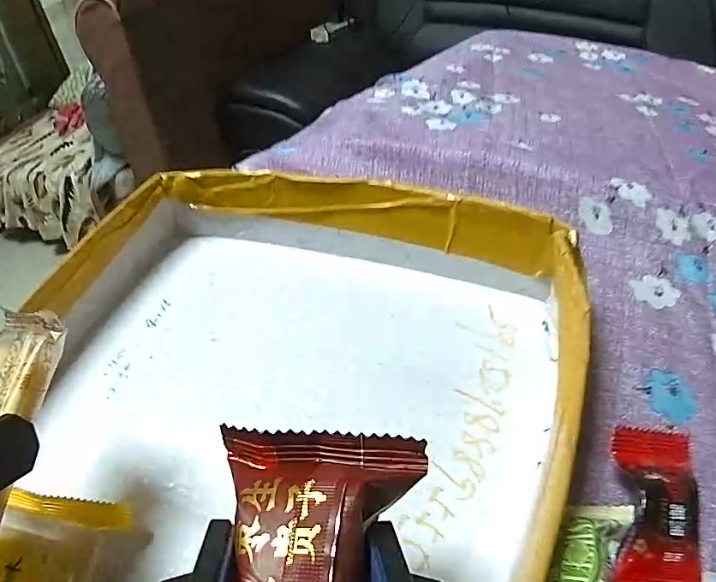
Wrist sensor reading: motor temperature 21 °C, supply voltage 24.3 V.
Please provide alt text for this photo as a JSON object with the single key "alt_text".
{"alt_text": "A robot gripper holds a dark red wrapped packet above a shallow white box with yellowish-brown edges, resting on a purple floral cloth."}
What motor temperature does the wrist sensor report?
21 °C
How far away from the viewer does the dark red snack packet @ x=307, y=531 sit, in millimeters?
98
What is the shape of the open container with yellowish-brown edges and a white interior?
The container is roughly rectangular, with low upright sides.
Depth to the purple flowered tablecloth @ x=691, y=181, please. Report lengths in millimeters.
308
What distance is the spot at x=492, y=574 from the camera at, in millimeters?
143
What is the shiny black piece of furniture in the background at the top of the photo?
A sofa
